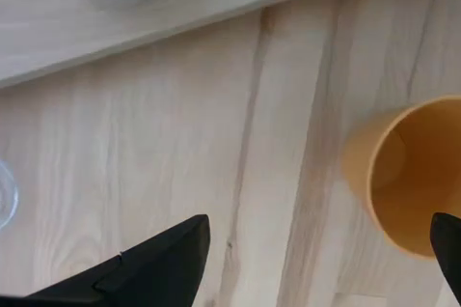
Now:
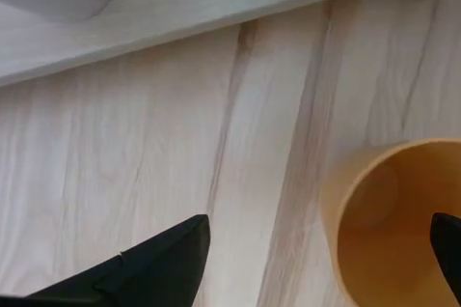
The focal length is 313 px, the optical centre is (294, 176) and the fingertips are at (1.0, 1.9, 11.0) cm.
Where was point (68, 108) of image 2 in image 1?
[108, 92]
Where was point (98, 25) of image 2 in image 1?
[142, 12]
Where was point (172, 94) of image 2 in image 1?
[202, 76]
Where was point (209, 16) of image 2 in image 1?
[235, 4]
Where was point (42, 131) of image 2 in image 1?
[85, 115]
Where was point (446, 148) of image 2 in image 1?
[451, 105]
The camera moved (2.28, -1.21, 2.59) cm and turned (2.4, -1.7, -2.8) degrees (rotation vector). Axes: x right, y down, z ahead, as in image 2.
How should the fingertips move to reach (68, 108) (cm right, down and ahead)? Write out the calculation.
Same point in image 1: (108, 92)
Lens distortion: small
Corrected for the turn = (108, 92) rotated by (-2.4, 1.7, 2.8) degrees = (126, 99)
Parallax in x = 126 − 68 = 58 px
Pixels from centre = 126 − 294 = -168 px
Depth = (focal length × move right − pixels from centre × move ahead) ÷ parallax = (313 × 2.28 − (-168) × 2.59) ÷ 58 = (713.64 − (-435.12)) ÷ 58 = 1148.76 ÷ 58 = 19.8 cm
Right of the camera = (x − centre x) × depth ÷ focal length = (68 − 294) × 19.8 ÷ 313 = -14.3 cm
Down from the camera = (y − centre y) × depth ÷ focal length = (108 − 176) × 19.8 ÷ 313 = -4.3 cm
From the fingertips = (right, down, depth) − fingertips = (-14.3, -4.3, 19.8) − (1.0, 1.9, 11.0) = (-15.3, -6.2, 8.8) cm
Is that point where the fingertips would close? no
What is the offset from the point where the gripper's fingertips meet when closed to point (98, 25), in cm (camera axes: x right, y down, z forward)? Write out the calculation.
Same point in image 1: (142, 12)
Lens distortion: small
Corrected for the turn = (142, 12) rotated by (-2.4, 1.7, 2.8) degrees = (164, 24)
Parallax in x = 164 − 98 = 66 px
Pixels from centre = 164 − 294 = -130 px
Depth = (focal length × move right − pixels from centre × move ahead) ÷ parallax = (313 × 2.28 − (-130) × 2.59) ÷ 66 = (713.64 − (-336.7)) ÷ 66 = 1050.34 ÷ 66 = 15.9 cm
Right of the camera = (x − centre x) × depth ÷ focal length = (98 − 294) × 15.9 ÷ 313 = -10.0 cm
Down from the camera = (y − centre y) × depth ÷ focal length = (25 − 176) × 15.9 ÷ 313 = -7.7 cm
From the fingertips = (right, down, depth) − fingertips = (-10.0, -7.7, 15.9) − (1.0, 1.9, 11.0) = (-11.0, -9.6, 4.9) cm
Is that point where the fingertips would close? no
